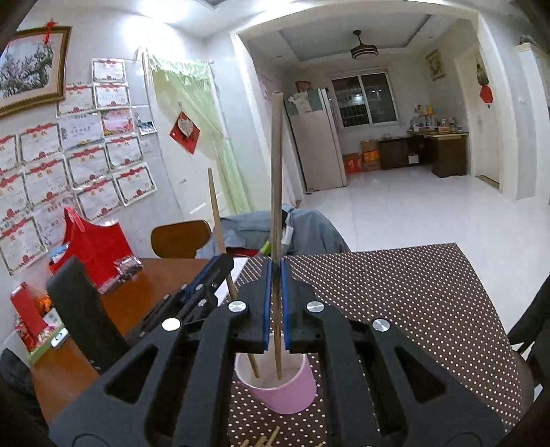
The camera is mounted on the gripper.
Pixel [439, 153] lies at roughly 2.46 m from the camera.
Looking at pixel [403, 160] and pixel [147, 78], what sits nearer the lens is pixel [147, 78].
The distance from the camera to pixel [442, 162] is 2.49 m.
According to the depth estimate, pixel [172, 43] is 1.28 m from the camera.
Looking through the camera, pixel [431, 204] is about 1.96 m away.
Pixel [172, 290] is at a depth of 0.55 m.
